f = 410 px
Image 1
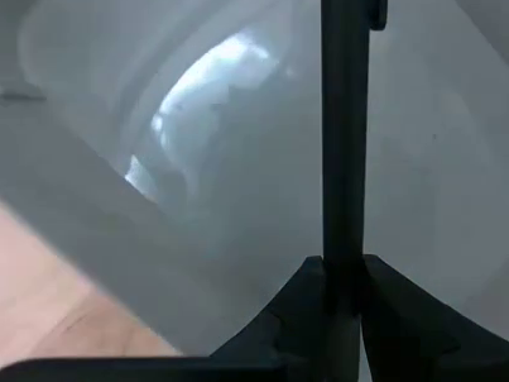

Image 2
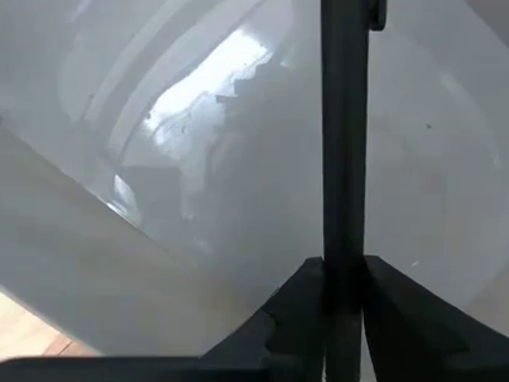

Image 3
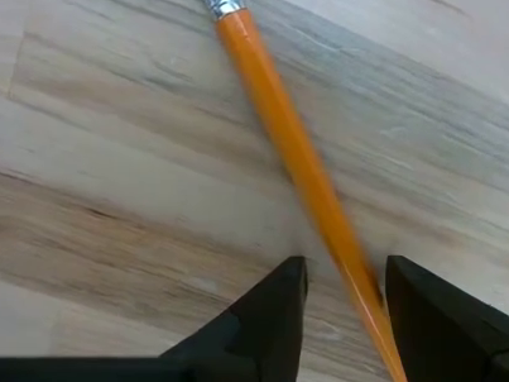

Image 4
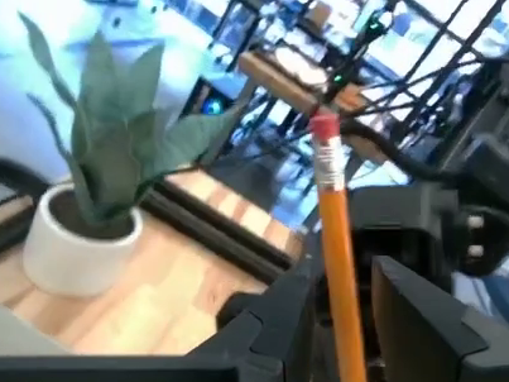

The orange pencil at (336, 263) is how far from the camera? Approx. 110 millimeters.
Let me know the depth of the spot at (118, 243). Approx. 413 millimeters.
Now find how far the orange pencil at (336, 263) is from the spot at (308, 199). Approx. 2877 millimeters.
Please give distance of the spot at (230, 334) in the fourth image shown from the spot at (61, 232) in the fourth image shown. Approx. 369 millimeters.
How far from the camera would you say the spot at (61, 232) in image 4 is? Approx. 392 millimeters.
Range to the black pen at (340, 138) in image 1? Approx. 89 millimeters.
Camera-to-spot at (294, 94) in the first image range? Approx. 140 millimeters.
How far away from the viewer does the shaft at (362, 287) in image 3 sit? Approx. 99 millimeters.
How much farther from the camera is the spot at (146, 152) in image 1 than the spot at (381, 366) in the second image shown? 61 millimeters.
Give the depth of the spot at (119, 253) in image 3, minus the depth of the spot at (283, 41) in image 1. -36 millimeters.
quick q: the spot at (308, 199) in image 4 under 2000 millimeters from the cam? Nope.
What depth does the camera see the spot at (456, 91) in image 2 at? Approx. 127 millimeters.
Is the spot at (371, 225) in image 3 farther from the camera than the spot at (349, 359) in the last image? Nope.
